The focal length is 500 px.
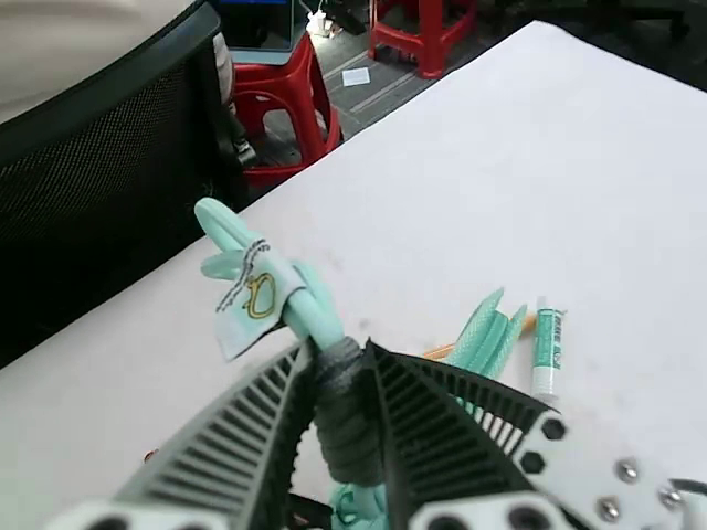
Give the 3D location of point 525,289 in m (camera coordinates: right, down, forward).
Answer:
(0.155, 0.020, 0.455)

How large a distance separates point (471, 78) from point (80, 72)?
17.14 inches

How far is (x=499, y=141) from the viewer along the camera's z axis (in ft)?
1.835

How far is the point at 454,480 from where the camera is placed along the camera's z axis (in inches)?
3.19

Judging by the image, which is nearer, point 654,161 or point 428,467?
point 428,467

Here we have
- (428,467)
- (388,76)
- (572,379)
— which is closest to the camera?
(428,467)

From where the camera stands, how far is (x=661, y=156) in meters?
0.508

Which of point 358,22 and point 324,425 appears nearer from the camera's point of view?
point 324,425

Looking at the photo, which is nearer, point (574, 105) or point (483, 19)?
point (574, 105)

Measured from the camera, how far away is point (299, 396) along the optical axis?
0.113 metres

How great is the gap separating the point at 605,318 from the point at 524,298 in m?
0.068

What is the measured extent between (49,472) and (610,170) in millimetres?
606

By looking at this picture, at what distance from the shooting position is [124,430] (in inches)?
17.84

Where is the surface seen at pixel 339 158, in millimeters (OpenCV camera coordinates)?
(-18, -130, 591)

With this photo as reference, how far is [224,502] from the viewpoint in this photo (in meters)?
0.079

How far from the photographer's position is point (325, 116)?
1625mm

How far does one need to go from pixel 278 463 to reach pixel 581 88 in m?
0.611

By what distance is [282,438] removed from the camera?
0.315 ft

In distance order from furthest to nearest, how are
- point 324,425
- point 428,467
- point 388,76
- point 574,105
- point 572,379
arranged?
1. point 388,76
2. point 574,105
3. point 572,379
4. point 324,425
5. point 428,467

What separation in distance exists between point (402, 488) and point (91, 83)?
50.2 cm

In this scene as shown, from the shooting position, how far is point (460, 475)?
0.083 meters

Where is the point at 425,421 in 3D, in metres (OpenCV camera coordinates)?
(0.014, 0.030, 0.097)

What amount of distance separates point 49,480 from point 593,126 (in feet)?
2.100
